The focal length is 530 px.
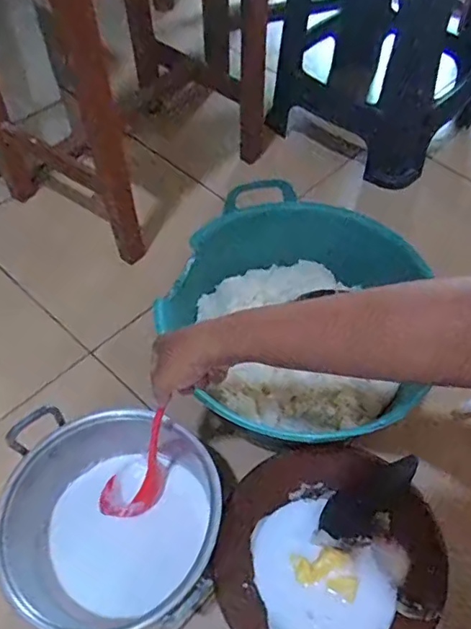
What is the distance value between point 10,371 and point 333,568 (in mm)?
667

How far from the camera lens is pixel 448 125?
3.720ft

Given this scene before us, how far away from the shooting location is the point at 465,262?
3.767 ft

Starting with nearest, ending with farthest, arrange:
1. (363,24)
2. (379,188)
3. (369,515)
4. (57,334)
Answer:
(369,515) < (57,334) < (379,188) < (363,24)

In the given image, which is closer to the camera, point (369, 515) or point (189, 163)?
point (369, 515)

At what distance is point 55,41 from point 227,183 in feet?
1.255

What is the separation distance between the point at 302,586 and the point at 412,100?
87.9 centimetres

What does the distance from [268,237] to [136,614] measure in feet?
1.762

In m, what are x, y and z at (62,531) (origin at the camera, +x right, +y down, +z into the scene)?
(-0.214, 0.272, 0.666)

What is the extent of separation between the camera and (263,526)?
64.8 centimetres

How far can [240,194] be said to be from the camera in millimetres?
795

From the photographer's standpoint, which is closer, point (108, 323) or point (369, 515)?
point (369, 515)

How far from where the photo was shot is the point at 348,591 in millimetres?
592

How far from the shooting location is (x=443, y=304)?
0.359 m

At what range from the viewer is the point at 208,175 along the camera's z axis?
114.3cm

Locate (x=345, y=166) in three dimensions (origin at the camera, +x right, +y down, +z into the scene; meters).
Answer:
(0.233, -0.305, 1.126)

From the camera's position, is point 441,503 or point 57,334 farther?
point 57,334

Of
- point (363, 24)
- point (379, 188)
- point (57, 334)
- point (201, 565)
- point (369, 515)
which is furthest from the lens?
point (363, 24)

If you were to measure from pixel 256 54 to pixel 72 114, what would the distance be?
14.52 inches

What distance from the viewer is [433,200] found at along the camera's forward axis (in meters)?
1.084

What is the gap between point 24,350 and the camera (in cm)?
99.8

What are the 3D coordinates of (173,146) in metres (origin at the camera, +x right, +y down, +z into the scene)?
(-0.122, -0.340, 1.137)

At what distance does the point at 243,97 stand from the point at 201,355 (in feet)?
2.575
